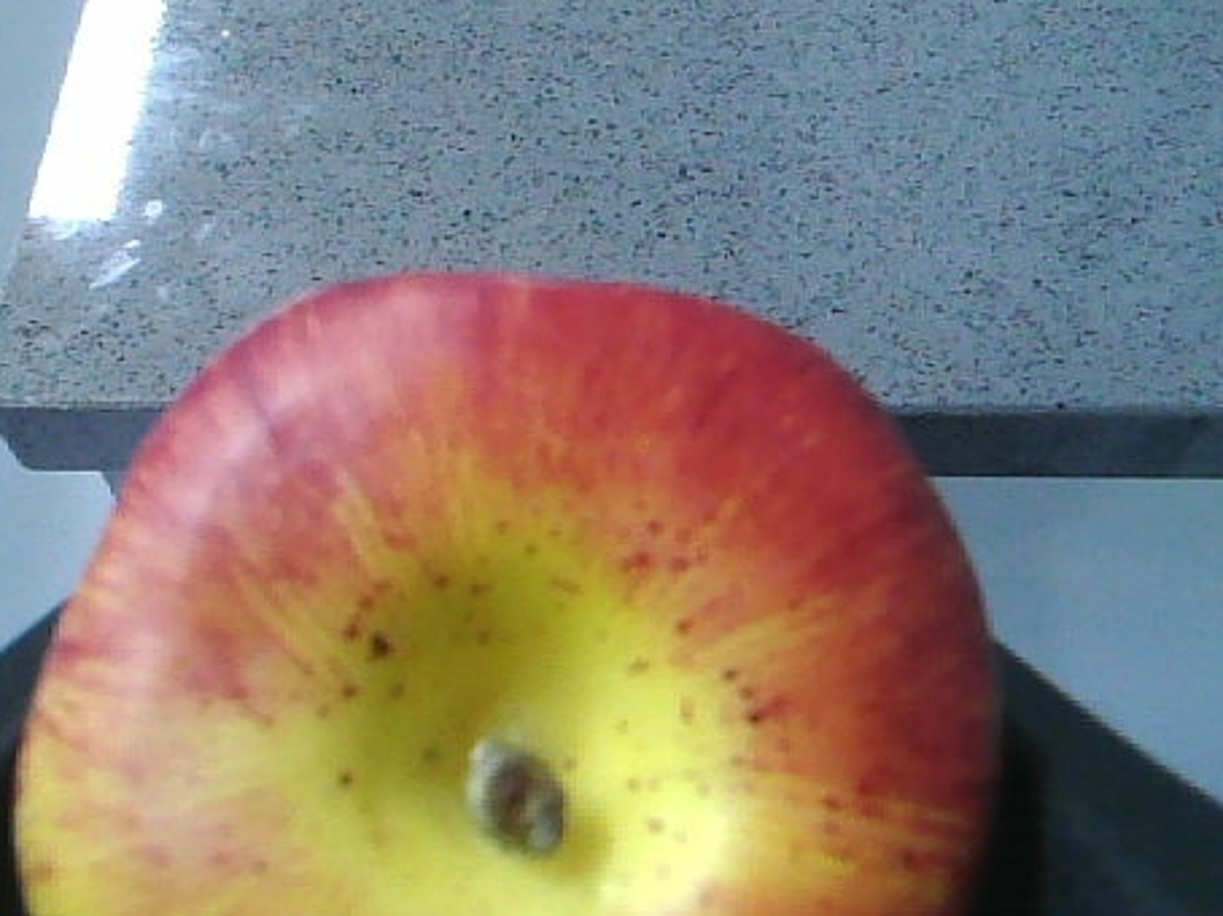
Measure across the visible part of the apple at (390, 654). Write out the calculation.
Physical size ≈ 5.9 cm
Edges: (49, 654), (989, 654)
Size in the image = 989 - 49 = 940 px
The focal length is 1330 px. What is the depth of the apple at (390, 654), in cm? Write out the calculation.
Distance = focal length * physical size / size in the image = 1330 * 5.9 / 940 = 8.3 cm
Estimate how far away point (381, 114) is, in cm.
46.3
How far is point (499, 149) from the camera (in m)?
0.452
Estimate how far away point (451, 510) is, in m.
0.084
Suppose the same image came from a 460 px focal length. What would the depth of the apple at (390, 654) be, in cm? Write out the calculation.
Distance = focal length * physical size / size in the image = 460 * 5.9 / 940 = 2.9 cm
